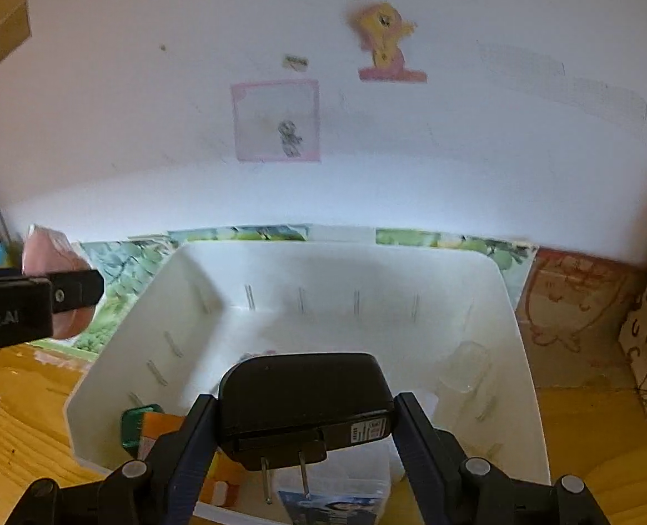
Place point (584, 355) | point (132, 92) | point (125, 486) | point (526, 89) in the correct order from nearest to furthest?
point (125, 486) → point (526, 89) → point (132, 92) → point (584, 355)

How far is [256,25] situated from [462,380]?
306mm

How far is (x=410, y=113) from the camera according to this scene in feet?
0.79

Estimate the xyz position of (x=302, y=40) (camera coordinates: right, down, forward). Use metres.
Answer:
(-0.014, -0.171, 0.222)

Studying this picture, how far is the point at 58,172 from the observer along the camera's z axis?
312 millimetres

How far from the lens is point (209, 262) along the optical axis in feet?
1.14

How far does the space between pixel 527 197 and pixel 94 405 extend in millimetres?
391

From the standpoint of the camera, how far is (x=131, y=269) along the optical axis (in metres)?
0.38

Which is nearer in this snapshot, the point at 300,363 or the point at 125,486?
the point at 125,486

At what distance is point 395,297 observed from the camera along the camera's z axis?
0.33 m

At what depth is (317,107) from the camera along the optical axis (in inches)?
9.93

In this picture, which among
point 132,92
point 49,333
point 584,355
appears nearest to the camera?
point 49,333

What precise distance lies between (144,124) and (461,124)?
0.28m

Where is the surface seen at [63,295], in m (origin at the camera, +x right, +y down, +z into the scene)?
(-0.112, 0.010, 0.117)

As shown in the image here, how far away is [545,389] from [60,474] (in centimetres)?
47.2

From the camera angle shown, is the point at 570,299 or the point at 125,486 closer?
the point at 125,486

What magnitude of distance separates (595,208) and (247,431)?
0.33 metres

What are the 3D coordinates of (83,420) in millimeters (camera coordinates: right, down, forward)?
(-176, 110, 185)

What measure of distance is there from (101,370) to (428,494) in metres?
0.25

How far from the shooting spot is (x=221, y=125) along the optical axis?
0.884ft

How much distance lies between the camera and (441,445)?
81 millimetres

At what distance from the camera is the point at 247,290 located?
35.8 centimetres

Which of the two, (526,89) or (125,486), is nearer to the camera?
(125,486)
